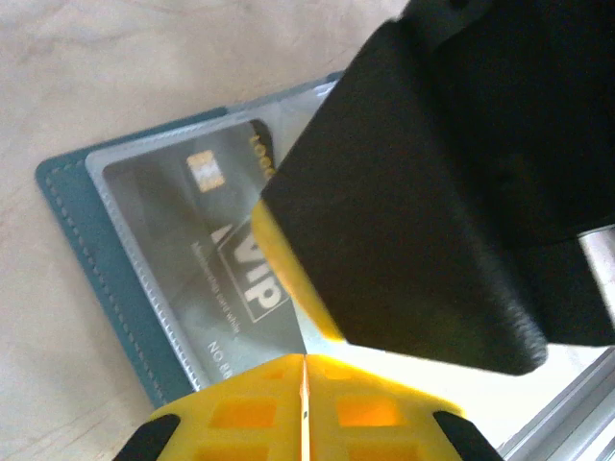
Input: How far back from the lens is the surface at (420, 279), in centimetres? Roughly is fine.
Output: 6 centimetres
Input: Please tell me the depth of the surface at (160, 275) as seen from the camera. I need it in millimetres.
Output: 107 millimetres
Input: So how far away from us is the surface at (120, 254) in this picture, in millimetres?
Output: 107 millimetres
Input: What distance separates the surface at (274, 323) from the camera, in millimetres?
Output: 119 millimetres
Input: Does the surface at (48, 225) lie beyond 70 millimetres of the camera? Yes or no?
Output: Yes
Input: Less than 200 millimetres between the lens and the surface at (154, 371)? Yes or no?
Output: Yes
